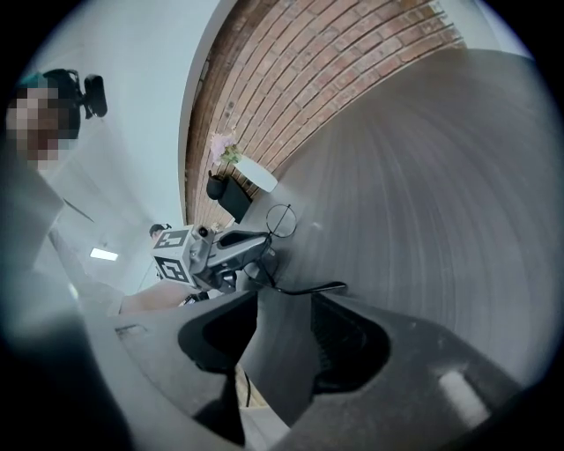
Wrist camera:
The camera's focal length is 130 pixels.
Determine whether point <248, 176> is located at a distance greater than 0.3 m from the camera. Reply YES or NO. -> YES
Check which of point <345, 287> and point <334, 195> is farther from the camera. -> point <334, 195>
Depth of point <331, 150> from the viewer? -> approximately 0.298 m
From the camera's point of view, which is nearer: point <364, 130> or point <399, 172>? -> point <399, 172>
what is distance of point <338, 284> to the camera -> approximately 0.114 m
Please estimate how far point <364, 130> lies from point <248, 176>. -> approximately 0.433 m
